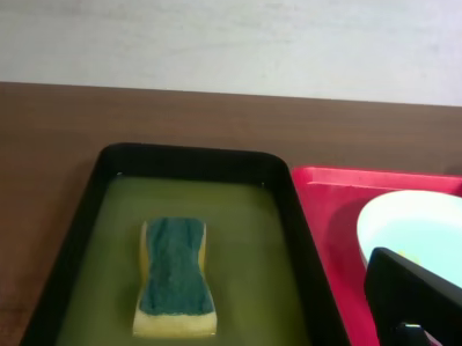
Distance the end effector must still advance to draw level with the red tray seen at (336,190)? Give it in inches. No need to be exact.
11 in
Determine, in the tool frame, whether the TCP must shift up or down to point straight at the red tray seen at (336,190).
down
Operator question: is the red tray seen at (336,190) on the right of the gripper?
yes
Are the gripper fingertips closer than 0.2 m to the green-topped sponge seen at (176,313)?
yes
